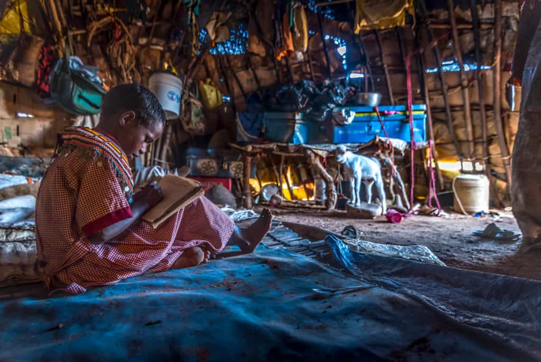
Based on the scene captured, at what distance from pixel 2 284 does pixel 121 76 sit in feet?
17.4

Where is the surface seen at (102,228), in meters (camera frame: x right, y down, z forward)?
(-0.61, 0.17, 1.06)

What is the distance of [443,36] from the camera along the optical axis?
617 cm

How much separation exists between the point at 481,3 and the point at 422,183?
4176 millimetres

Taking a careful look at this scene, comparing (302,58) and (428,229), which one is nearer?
(428,229)

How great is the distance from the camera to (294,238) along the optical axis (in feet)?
7.29

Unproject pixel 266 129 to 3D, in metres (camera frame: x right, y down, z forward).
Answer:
(-0.10, -1.27, 7.14)

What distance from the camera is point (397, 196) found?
6.30 meters

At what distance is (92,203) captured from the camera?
1.07 meters

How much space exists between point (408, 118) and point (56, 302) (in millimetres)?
6871

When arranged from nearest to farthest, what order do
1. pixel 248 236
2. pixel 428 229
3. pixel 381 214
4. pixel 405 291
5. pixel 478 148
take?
pixel 405 291
pixel 248 236
pixel 428 229
pixel 381 214
pixel 478 148

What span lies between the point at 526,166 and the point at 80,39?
6.89 metres

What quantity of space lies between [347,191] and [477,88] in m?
3.88

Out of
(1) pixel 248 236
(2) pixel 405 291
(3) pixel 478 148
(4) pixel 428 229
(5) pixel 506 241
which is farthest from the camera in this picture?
(3) pixel 478 148

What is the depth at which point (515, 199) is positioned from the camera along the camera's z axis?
8.18 feet

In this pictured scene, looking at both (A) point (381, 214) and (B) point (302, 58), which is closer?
(A) point (381, 214)

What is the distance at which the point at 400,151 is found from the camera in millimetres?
6082

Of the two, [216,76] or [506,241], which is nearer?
[506,241]

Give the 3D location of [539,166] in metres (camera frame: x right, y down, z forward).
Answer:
(2.08, -0.11, 2.24)

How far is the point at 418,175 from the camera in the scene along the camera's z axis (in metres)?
7.86

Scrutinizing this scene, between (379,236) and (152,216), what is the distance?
2.94 m

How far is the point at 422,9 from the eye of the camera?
20.2ft

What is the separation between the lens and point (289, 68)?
7.65m
